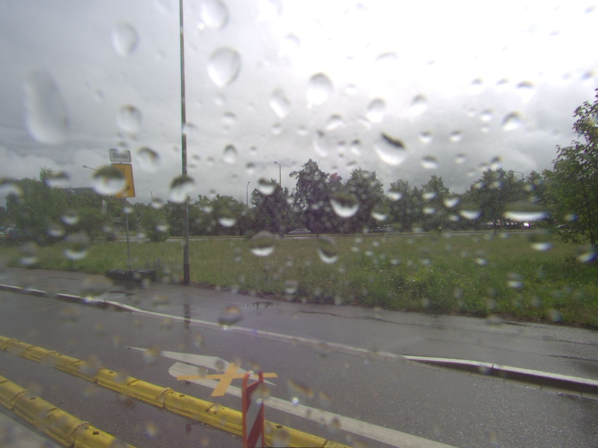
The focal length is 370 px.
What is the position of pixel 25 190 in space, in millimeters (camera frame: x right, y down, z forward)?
(-21403, -2542, 28271)

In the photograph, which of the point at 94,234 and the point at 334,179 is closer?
the point at 94,234

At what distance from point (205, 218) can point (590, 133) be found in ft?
227

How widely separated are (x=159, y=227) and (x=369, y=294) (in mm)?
31960

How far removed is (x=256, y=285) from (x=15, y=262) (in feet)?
40.0

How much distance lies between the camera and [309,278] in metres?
9.77

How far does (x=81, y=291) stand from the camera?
8.79 meters

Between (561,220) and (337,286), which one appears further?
(561,220)

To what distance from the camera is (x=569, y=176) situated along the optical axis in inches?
430

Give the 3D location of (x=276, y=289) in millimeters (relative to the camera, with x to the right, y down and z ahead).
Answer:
(-521, 1452, 8346)

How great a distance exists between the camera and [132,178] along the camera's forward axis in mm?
10116

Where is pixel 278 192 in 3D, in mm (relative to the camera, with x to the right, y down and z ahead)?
(-4035, -5920, 71115)

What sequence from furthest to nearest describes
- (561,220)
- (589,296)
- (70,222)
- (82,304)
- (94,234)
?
1. (94,234)
2. (70,222)
3. (561,220)
4. (82,304)
5. (589,296)

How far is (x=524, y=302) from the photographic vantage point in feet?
20.0

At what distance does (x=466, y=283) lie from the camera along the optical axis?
735 cm

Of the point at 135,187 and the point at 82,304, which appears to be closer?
the point at 82,304

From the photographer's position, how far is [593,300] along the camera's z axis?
20.7 feet

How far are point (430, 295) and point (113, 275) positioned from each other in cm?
823

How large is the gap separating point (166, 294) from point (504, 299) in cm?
679

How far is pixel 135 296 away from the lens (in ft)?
25.9

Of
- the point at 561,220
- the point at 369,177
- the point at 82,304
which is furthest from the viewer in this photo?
the point at 369,177

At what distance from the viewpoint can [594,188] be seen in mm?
11189

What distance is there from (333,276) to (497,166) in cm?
5713
